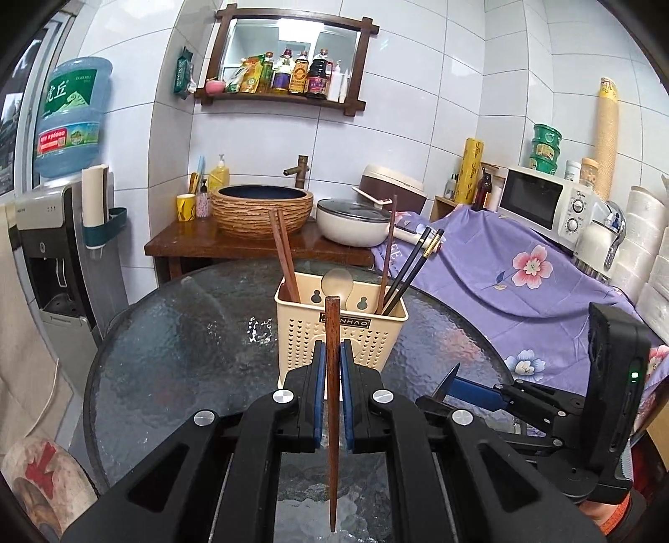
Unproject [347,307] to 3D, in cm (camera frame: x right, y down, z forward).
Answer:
(1.8, 3.4, 33.2)

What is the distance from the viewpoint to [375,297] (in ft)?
1.071

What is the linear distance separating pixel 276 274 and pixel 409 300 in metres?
0.344

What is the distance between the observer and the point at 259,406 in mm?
73

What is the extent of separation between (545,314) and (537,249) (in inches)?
9.54

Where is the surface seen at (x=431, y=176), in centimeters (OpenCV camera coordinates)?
(52.8, -56.4, 123.9)

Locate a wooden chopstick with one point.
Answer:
(332, 376)

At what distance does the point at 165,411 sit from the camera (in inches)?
9.94

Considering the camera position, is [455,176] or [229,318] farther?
[455,176]

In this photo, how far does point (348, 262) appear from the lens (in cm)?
85.1

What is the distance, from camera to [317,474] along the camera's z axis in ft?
0.753

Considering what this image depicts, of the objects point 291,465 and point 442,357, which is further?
point 442,357

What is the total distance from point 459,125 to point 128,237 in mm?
1656

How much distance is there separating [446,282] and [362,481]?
2.338ft

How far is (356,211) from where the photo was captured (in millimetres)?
851

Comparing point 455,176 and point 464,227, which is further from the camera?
point 455,176

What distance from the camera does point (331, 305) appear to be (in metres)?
0.118

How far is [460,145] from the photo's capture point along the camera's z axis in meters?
1.167
